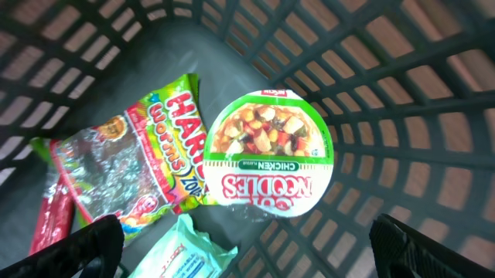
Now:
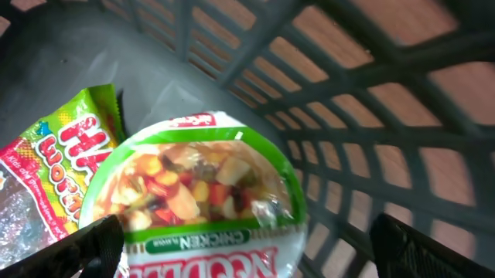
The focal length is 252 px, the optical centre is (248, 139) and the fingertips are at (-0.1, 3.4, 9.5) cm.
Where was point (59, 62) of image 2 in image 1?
[161, 57]
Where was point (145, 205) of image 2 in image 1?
[241, 139]
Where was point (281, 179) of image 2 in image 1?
[321, 134]
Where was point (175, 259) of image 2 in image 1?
[255, 174]
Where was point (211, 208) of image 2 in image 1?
[277, 146]
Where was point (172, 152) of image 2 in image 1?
[260, 109]
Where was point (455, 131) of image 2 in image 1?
[420, 104]
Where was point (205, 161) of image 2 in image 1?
[278, 117]
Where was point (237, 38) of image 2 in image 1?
[301, 49]
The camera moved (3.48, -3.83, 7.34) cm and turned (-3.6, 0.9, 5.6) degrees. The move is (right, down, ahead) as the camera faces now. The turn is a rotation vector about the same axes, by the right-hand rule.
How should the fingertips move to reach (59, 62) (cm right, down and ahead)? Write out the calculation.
In image 1: (161, 57)
Lens distortion: small
Corrected for the turn = (161, 57) rotated by (3.6, -0.9, -5.6) degrees = (146, 48)
Parallax in x = 146 - 59 = 87 px
Pixels from centre = 146 - 248 = -102 px
Depth = (focal length × move right - pixels from centre × move ahead) / parallax = (252 × 3.48 - (-102) × 7.34) / 87 = (876.96 - (-748.68)) / 87 = 1625.64 / 87 = 18.7 cm
Right of the camera ≈ -14.2 cm
Down from the camera ≈ -5.8 cm
From the fingertips = (right, down, depth) - fingertips = (-14.2, -5.8, 18.7) - (-0.1, 3.4, 9.5) = (-14.1, -9.2, 9.2) cm
Between the fingers? no
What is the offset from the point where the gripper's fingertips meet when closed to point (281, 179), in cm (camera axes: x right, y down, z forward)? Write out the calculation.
In image 1: (321, 134)
Lens distortion: small
Corrected for the turn = (321, 134) rotated by (3.6, -0.9, -5.6) degrees = (315, 111)
Parallax in y = 111 - 179 = -68 px
Pixels from centre = 111 - 139 = -28 px
Depth = (focal length × move down - pixels from centre × move ahead) / parallax = (252 × (-3.83) - (-28) × 7.34) / (-68) = (-965.16 - (-205.52)) / (-68) = -759.64 / (-68) = 11.2 cm
Right of the camera = (x - centre x) × depth / focal length = (281 - 248) × 11.2 / 252 = 1.5 cm
Down from the camera = (y - centre y) × depth / focal length = (179 - 139) × 11.2 / 252 = 1.8 cm
From the fingertips = (right, down, depth) - fingertips = (1.5, 1.8, 11.2) - (-0.1, 3.4, 9.5) = (1.6, -1.6, 1.7) cm
Between the fingers? no
